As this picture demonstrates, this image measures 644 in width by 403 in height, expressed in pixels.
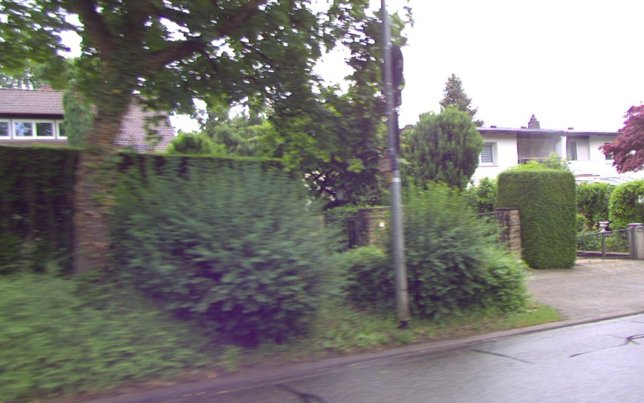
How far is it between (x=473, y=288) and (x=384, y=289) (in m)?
1.44

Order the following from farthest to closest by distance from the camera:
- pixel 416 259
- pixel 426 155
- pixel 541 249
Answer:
pixel 426 155 → pixel 541 249 → pixel 416 259

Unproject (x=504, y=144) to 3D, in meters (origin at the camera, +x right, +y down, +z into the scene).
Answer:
(10.01, -3.00, 27.10)

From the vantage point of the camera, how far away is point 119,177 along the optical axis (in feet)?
18.6

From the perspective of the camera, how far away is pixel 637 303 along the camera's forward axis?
28.0ft

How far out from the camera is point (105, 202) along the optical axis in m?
5.53

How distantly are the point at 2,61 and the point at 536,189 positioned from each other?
12.2 meters

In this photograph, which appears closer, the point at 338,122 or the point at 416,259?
the point at 416,259

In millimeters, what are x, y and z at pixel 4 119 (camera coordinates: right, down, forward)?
(-14259, -3546, 22346)

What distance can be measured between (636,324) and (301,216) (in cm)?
495

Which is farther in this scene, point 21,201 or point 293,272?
point 21,201

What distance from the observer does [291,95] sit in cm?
740

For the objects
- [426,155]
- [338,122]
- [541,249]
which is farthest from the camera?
[426,155]

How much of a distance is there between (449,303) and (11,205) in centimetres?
747

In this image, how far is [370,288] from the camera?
818 centimetres

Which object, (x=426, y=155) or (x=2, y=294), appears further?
(x=426, y=155)

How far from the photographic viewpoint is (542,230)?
43.1 feet

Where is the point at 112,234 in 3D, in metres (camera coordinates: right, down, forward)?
(-2.72, 0.41, 6.43)

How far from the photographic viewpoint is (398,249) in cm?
676

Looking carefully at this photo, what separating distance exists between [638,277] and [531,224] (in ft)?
8.74

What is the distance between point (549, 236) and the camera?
522 inches

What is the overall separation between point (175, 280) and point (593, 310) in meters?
6.53

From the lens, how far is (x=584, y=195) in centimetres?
2652
